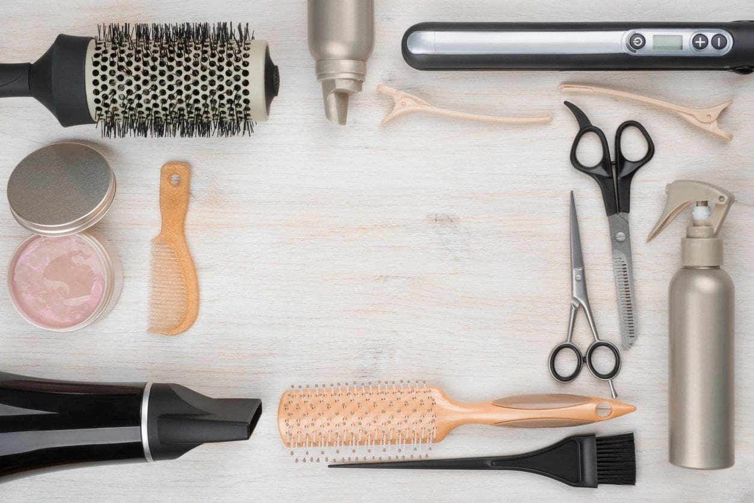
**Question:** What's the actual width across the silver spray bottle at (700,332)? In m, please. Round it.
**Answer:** Around 0.04 m across.

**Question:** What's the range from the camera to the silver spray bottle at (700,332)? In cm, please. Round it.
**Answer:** It's about 57 cm away.

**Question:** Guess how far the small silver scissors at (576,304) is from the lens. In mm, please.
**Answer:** It's roughly 604 mm from the lens.

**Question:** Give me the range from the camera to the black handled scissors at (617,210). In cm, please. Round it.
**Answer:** Close to 60 cm.

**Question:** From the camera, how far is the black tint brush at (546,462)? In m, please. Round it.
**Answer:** I'd estimate 0.60 m.

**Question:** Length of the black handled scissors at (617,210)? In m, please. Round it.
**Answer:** Estimated 0.17 m.

